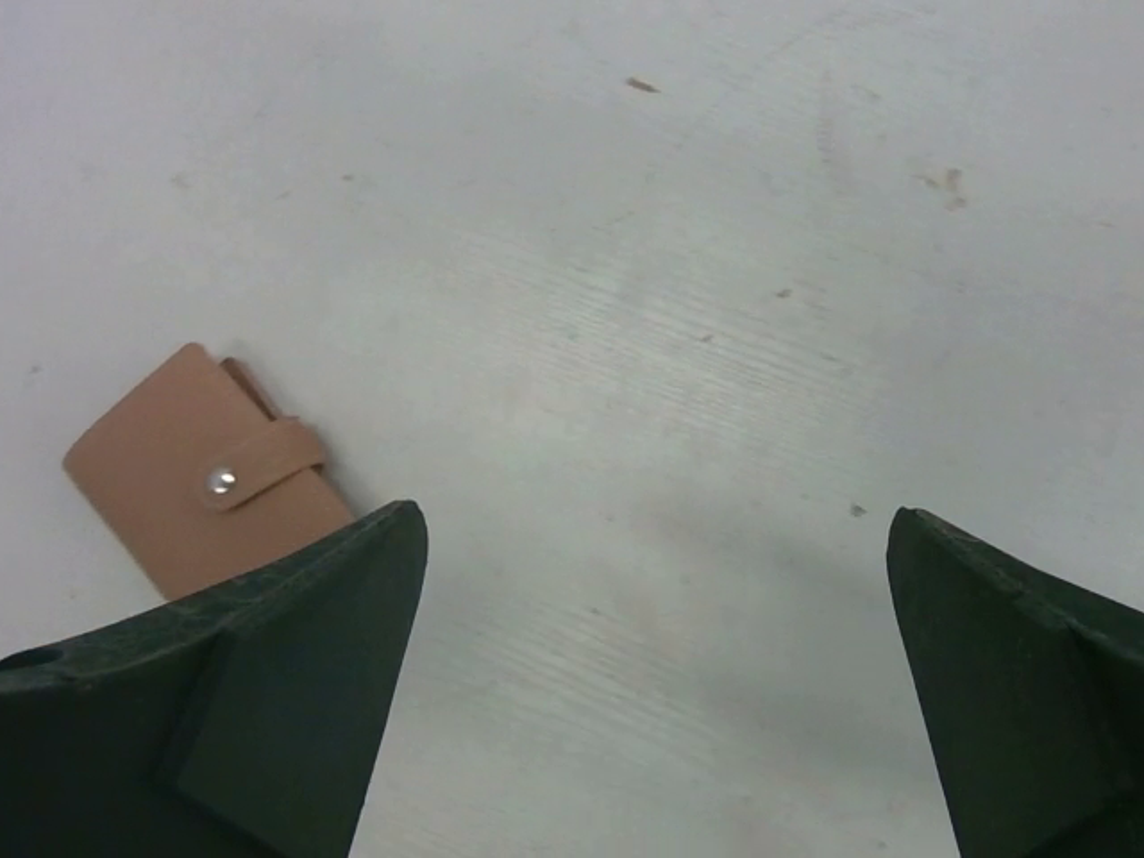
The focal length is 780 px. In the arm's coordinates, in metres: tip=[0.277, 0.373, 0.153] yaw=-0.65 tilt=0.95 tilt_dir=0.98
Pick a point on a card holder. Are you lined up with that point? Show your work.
Card holder: pixel (193, 465)
Where the gripper would land if lowered vertically: (690, 503)
Error right in the picture ≈ -0.186 m
Error up in the picture ≈ 0.013 m
Picture right, in the arm's axes = (cos(yaw), sin(yaw)) = (cos(-0.65), sin(-0.65)) = (0.796, -0.605)
Picture up, in the arm's axes = (-sin(yaw), cos(yaw)) = (0.605, 0.796)
Move = error right × picture right + error up × picture up = -0.186 × (0.796, -0.605) + 0.013 × (0.605, 0.796) = (-0.140, 0.123) m
Goal = tip + move = (0.277, 0.373) + (-0.140, 0.123) = (0.137, 0.496) m
Distance to move = √((-0.140)² + 0.123²) = 0.186 m
Lined up (within 0.02 m)? 0.186 ≥ 0.02, so no
